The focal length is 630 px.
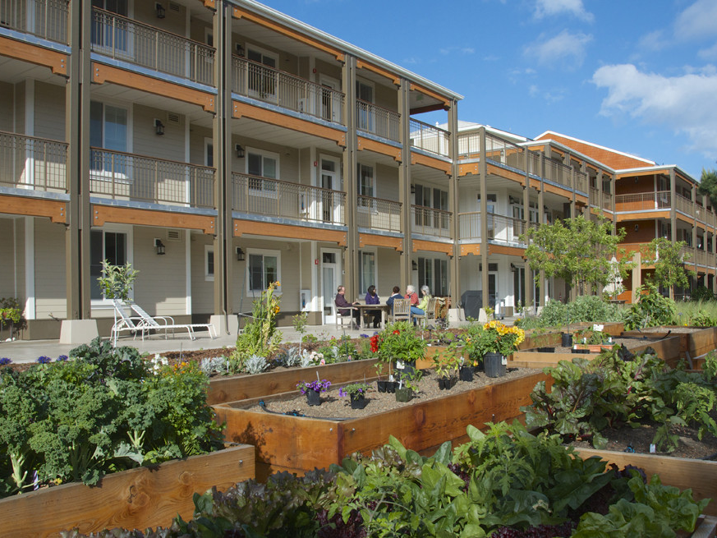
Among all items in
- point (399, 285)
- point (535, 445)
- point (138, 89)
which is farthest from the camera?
point (399, 285)

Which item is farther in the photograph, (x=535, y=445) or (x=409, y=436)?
(x=409, y=436)

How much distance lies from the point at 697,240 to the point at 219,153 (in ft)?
161

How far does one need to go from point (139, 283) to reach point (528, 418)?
1392 centimetres

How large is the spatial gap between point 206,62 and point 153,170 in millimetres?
3590

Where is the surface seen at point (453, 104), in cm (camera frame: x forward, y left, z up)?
(2528, -384, 661)

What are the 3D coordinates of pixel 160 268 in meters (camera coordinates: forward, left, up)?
(16.87, 5.27, 0.02)

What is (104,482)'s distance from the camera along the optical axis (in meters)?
3.06

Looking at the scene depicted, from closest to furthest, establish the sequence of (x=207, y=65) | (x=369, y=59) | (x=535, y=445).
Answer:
(x=535, y=445) → (x=207, y=65) → (x=369, y=59)

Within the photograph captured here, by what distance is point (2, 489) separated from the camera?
288cm

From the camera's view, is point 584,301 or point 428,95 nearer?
point 584,301

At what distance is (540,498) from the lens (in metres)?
2.55

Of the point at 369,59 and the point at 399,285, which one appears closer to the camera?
the point at 369,59

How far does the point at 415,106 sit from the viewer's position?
26115 mm

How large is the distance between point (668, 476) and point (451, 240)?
2216 cm

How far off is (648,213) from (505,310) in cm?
1663

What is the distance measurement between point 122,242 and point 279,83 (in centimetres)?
700

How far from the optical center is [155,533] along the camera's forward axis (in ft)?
8.06

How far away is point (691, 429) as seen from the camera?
4.41 metres

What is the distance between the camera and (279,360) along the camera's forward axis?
7715 millimetres

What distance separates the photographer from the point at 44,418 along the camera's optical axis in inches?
122

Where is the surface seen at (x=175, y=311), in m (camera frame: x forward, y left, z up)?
(17.08, 4.94, -1.15)

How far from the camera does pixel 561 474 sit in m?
2.79
